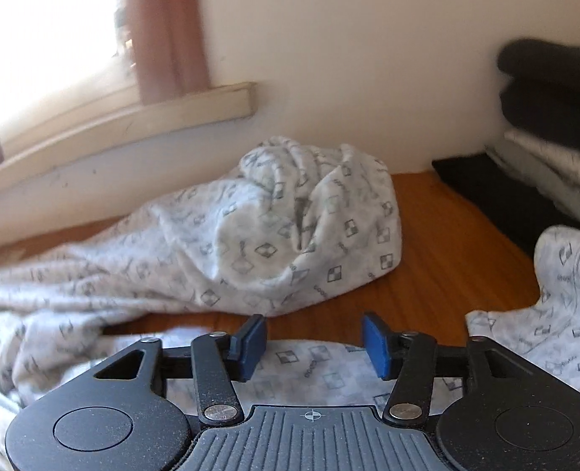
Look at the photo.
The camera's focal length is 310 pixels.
I'd like the distance from the camera to the wooden table seen at 442,255. (in cm) 20.4 centimetres
Tell me how far into the scene pixel 560,110 sits, measured from the camera. (in cm) 18.2 centimetres
Along the viewing direction, how far away is pixel 390,33, in cm? 23.4 centimetres
Order pixel 472,285 and pixel 391,86 by distance to the camera: which is closest? pixel 472,285
What's the z-distance of pixel 444,247 from the camera, in cm? 21.0 centimetres
the depth at pixel 560,143, in cm? 19.6 centimetres
Give me the range from the camera to pixel 483,221. (in cm) 22.8 centimetres
